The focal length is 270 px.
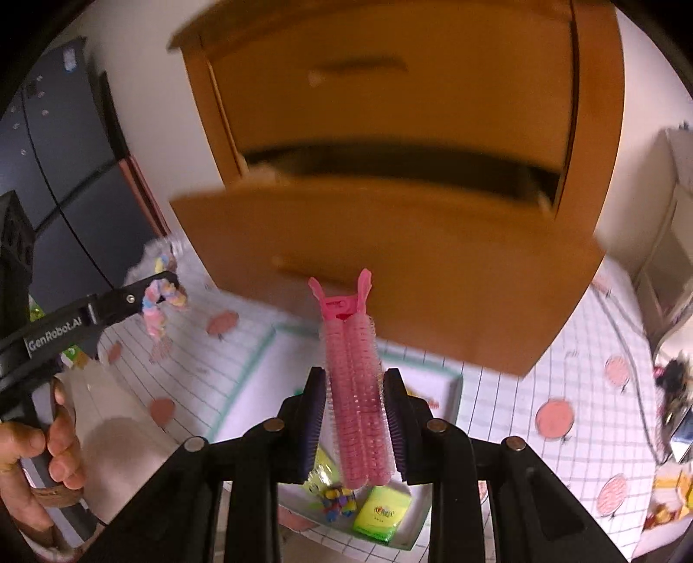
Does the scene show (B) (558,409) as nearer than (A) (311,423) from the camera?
No

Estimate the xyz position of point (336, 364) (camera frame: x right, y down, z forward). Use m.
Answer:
(-0.007, 0.031, 0.134)

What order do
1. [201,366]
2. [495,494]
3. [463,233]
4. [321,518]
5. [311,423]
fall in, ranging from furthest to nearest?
[201,366]
[321,518]
[463,233]
[311,423]
[495,494]

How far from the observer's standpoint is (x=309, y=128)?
0.792 ft

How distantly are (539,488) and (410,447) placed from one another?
0.152 feet

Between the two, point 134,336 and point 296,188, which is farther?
point 134,336

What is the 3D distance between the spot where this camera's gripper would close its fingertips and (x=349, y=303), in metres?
0.041

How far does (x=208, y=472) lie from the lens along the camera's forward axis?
0.208 feet

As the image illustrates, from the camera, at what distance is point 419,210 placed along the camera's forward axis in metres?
0.147

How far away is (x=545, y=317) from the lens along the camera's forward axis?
16.0cm

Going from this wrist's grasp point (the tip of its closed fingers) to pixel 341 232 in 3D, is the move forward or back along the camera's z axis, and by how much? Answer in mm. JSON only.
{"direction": "forward", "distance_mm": 54}

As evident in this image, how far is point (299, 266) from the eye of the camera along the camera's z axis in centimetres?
23.0

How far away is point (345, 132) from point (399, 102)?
66 mm

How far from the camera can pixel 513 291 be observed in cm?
15.9

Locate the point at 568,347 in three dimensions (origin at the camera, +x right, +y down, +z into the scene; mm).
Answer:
(369, 74, 335)

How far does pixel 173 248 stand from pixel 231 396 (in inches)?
21.08

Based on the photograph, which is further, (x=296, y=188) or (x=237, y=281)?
(x=237, y=281)

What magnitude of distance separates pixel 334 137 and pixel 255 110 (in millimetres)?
107

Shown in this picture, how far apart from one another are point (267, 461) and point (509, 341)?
0.665ft

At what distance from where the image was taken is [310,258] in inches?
8.54

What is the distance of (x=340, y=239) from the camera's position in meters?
0.189

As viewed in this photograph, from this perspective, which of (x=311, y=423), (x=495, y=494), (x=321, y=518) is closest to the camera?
(x=495, y=494)

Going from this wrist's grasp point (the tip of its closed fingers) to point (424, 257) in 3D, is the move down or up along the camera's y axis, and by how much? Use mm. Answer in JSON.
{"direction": "up", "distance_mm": 67}

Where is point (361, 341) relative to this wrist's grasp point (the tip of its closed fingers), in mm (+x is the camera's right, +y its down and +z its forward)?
(5, -16, 8)

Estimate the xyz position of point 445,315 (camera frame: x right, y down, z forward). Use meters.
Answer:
(0.077, 0.010, 0.204)

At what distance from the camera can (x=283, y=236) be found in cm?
20.9

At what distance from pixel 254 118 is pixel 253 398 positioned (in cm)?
37.7
